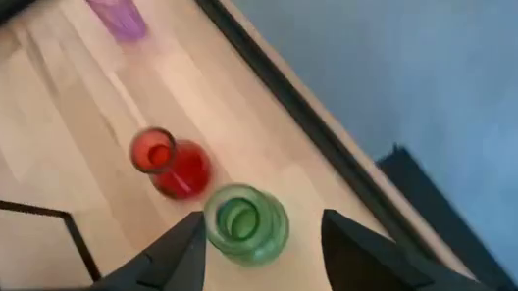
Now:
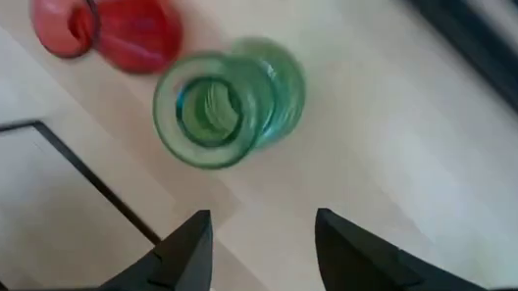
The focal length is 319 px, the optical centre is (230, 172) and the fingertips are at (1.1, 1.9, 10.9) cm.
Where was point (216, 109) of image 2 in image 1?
[236, 221]
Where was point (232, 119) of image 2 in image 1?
[246, 228]
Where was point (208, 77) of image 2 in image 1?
[246, 200]
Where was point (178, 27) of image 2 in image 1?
[207, 174]
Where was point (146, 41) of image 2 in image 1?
[186, 177]
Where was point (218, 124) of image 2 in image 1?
[235, 231]
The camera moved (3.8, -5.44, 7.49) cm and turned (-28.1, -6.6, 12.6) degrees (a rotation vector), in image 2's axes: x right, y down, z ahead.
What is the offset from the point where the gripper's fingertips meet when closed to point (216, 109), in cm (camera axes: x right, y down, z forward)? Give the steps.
Match in image 1: (236, 221)
Lens distortion: small
Corrected for the turn = (236, 221) rotated by (28.1, 6.6, -12.6) degrees = (268, 54)
Shift in y = 54 − 109 = -55 px
Pixels from centre = 54 − 172 = -118 px
Depth = (focal length × move down − pixels from centre × move ahead) ÷ shift = (319 × (-5.44) − (-118) × 7.49) ÷ (-55) = (-1735.36 − (-883.82)) ÷ (-55) = -851.54 ÷ (-55) = 15.5 cm
Right of the camera = (x − centre x) × depth ÷ focal length = (216 − 230) × 15.5 ÷ 319 = -0.7 cm
Down from the camera = (y − centre y) × depth ÷ focal length = (109 − 172) × 15.5 ÷ 319 = -3.1 cm
Offset = (right, down, depth) − fingertips = (-0.7, -3.1, 15.5) − (1.1, 1.9, 10.9) = (-1.8, -5.0, 4.6) cm
Between the fingers? no
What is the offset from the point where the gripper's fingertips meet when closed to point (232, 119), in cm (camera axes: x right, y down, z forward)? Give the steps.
Match in image 1: (246, 228)
Lens distortion: small
Corrected for the turn = (246, 228) rotated by (28.1, 6.6, -12.6) degrees = (279, 59)
Shift in y = 59 − 119 = -60 px
Pixels from centre = 59 − 172 = -113 px
Depth = (focal length × move down − pixels from centre × move ahead) ÷ shift = (319 × (-5.44) − (-113) × 7.49) ÷ (-60) = (-1735.36 − (-846.37)) ÷ (-60) = -888.99 ÷ (-60) = 14.8 cm
Right of the camera = (x − centre x) × depth ÷ focal length = (232 − 230) × 14.8 ÷ 319 = 0.1 cm
Down from the camera = (y − centre y) × depth ÷ focal length = (119 − 172) × 14.8 ÷ 319 = -2.5 cm
Offset = (right, down, depth) − fingertips = (0.1, -2.5, 14.8) − (1.1, 1.9, 10.9) = (-1.0, -4.4, 3.9) cm
Between the fingers? no
